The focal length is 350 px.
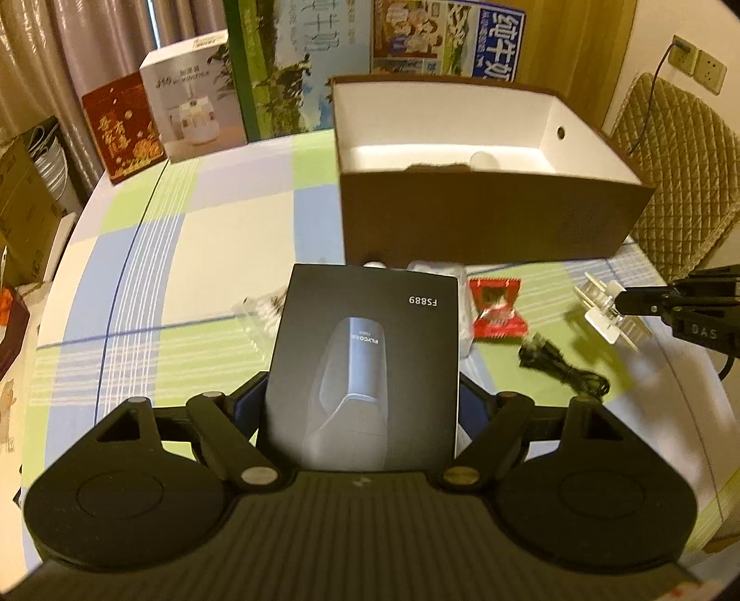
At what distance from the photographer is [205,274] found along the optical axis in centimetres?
34.2

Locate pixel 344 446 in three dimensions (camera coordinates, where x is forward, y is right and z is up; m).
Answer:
(0.110, -0.006, -0.053)

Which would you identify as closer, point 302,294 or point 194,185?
point 302,294

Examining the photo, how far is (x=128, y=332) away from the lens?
29.6 centimetres

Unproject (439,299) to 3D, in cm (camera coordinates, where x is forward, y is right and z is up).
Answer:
(14.5, 3.3, -0.3)

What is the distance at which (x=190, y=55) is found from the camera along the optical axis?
0.347m

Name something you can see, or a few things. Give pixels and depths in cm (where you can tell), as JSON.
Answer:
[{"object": "wall socket", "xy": [699, 64]}, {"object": "appliance", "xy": [193, 108], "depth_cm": 41.5}, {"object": "blue-and-white milk carton", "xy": [448, 38], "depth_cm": 44.3}, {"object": "worktop", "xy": [223, 221], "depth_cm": 39.0}]

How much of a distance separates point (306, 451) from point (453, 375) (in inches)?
2.48

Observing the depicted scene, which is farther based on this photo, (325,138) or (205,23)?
(205,23)

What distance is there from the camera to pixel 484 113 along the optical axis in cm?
43.7

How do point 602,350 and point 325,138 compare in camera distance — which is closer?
point 602,350

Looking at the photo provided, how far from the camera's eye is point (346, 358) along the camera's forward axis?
0.417 feet

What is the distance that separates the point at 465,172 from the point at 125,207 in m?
0.467

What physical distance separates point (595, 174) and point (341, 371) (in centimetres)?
44.0

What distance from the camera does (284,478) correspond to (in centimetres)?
6.0

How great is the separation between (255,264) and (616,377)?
389mm

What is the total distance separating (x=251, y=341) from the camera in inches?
11.67

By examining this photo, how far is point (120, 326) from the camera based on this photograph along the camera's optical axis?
0.300 meters
